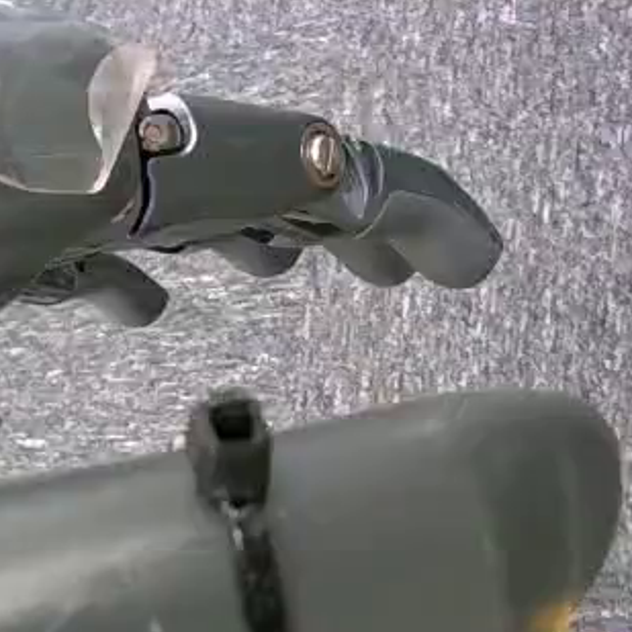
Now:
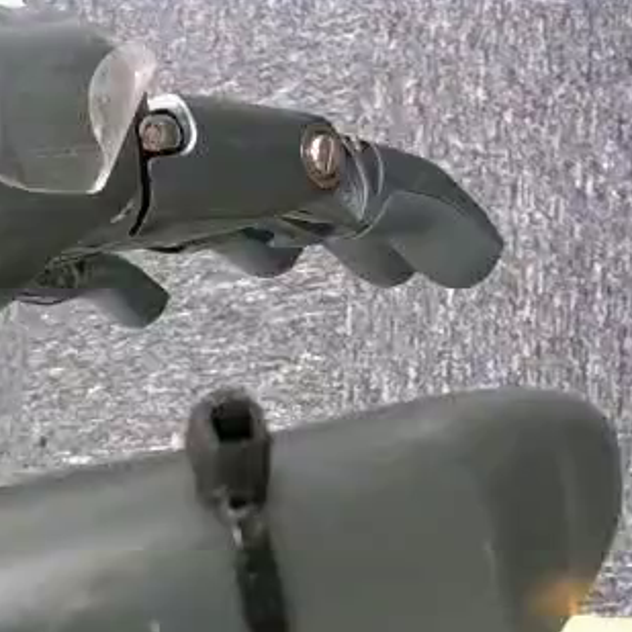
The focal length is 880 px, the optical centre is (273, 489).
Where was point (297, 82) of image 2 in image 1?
[269, 81]
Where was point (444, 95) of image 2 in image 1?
[412, 108]
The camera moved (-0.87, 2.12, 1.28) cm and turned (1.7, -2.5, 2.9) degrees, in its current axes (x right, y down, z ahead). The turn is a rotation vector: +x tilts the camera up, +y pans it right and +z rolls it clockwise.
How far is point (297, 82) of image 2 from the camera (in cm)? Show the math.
In image 1: (269, 81)
Lens distortion: small
Without the rotation = (269, 81) rotated by (-1.7, 2.5, -2.9) degrees = (287, 112)
Disparity in y = 112 - 82 = 30 px
Pixels from centre = 112 - 489 = -377 px
Depth = (focal length * move down - pixels from centre * move ahead) / disparity = (880 * 2.12 - (-377) * 1.28) / 30 = (1865.6 - (-482.56)) / 30 = 2348.16 / 30 = 78.3 cm
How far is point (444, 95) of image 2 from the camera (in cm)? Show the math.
In image 1: (412, 108)
Lens distortion: small
Without the rotation = (412, 108) rotated by (-1.7, 2.5, -2.9) degrees = (431, 129)
Disparity in y = 129 - 95 = 34 px
Pixels from centre = 129 - 489 = -360 px
Depth = (focal length * move down - pixels from centre * move ahead) / disparity = (880 * 2.12 - (-360) * 1.28) / 34 = (1865.6 - (-460.8)) / 34 = 2326.4 / 34 = 68.4 cm
